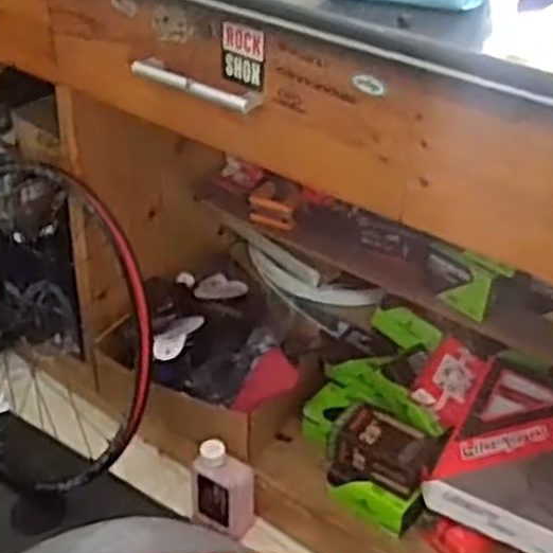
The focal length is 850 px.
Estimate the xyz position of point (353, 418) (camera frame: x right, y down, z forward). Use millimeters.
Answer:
(116, 212, 1291)

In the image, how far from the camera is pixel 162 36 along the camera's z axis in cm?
104.5

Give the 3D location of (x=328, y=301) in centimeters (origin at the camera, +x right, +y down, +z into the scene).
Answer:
(9.6, 4.4, 154.4)

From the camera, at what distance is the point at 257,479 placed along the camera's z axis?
1.40m

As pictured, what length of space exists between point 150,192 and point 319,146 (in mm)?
588

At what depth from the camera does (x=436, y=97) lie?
836 millimetres

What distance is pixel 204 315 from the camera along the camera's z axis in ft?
4.73

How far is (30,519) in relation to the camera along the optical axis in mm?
1435

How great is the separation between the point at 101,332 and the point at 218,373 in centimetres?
24.2

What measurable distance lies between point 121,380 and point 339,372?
382mm

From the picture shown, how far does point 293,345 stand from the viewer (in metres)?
1.50

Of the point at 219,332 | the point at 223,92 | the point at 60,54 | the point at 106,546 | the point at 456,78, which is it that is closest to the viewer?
the point at 106,546

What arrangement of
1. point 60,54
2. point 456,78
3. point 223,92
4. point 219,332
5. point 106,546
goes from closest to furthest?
point 106,546
point 456,78
point 223,92
point 60,54
point 219,332

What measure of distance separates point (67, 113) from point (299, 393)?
23.20 inches

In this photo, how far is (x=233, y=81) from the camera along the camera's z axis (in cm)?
100.4

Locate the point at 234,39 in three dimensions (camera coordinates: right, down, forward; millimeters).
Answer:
(-49, -275, 967)

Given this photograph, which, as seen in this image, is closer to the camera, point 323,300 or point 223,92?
point 223,92

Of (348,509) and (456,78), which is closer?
(456,78)

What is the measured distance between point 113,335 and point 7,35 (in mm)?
531

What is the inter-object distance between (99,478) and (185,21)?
2.691ft

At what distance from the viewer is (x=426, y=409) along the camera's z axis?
1.28 meters

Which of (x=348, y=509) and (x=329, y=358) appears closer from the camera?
(x=348, y=509)

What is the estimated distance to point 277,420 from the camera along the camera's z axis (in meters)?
1.43
